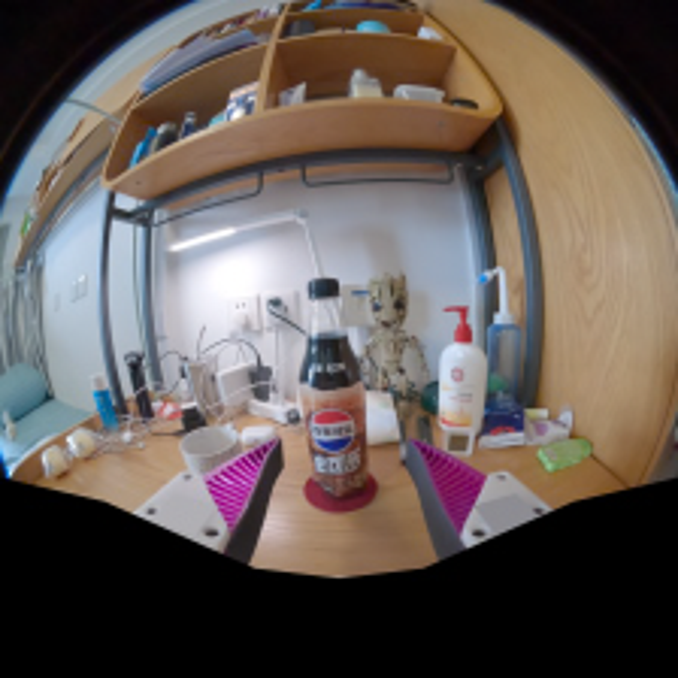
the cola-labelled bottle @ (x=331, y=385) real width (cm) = 6
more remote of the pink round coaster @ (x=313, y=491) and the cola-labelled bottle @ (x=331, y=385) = pink round coaster
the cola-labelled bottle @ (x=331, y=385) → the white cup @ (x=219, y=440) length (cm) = 21
